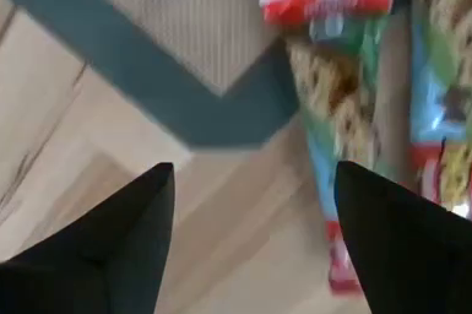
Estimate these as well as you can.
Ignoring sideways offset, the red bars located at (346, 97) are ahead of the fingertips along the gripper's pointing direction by 37 mm.
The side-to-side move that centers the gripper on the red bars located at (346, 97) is 35 mm to the right.
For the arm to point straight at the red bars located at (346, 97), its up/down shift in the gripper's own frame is 10 mm up.
